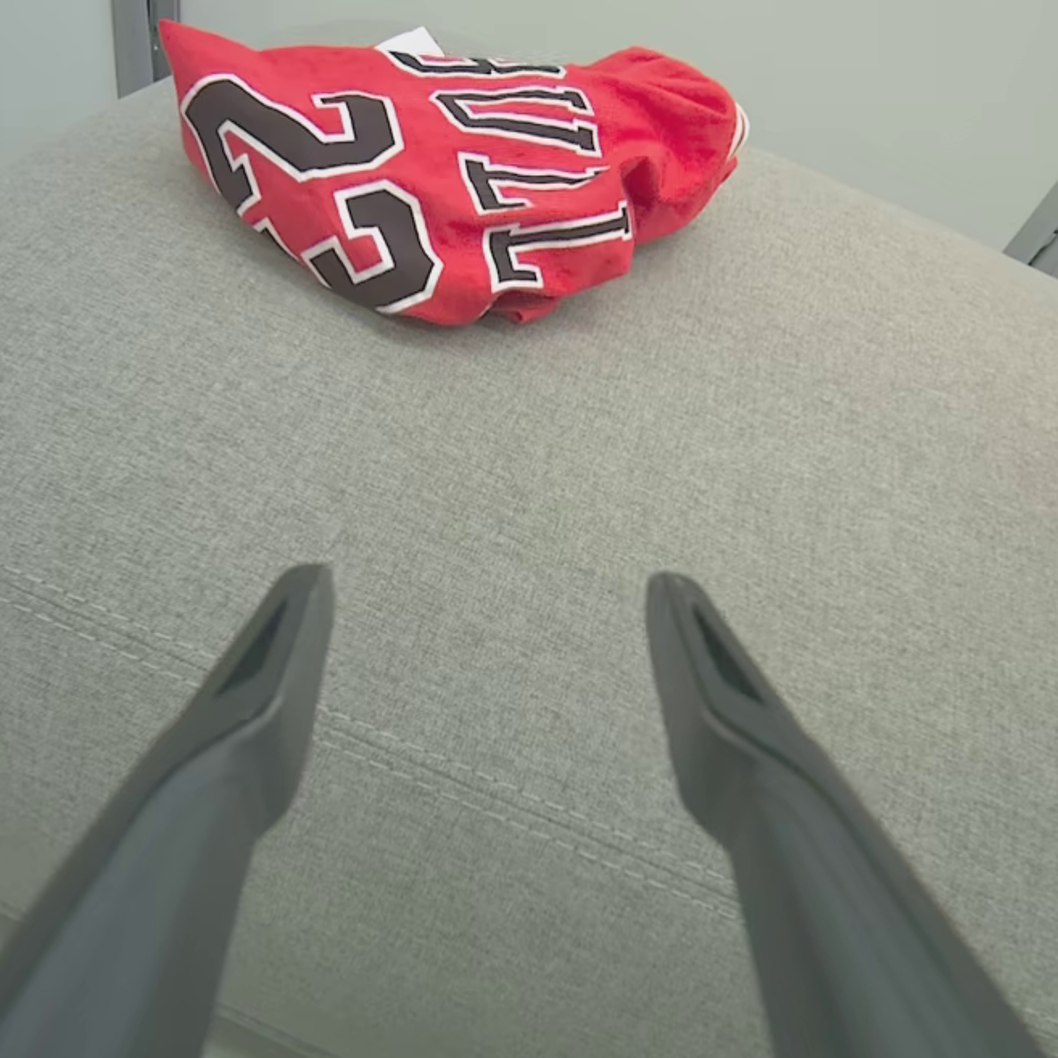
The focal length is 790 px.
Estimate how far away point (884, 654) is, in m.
0.24
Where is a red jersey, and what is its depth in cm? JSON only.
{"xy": [450, 169], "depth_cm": 25.9}
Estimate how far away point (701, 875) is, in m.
0.21
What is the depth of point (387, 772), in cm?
21.3
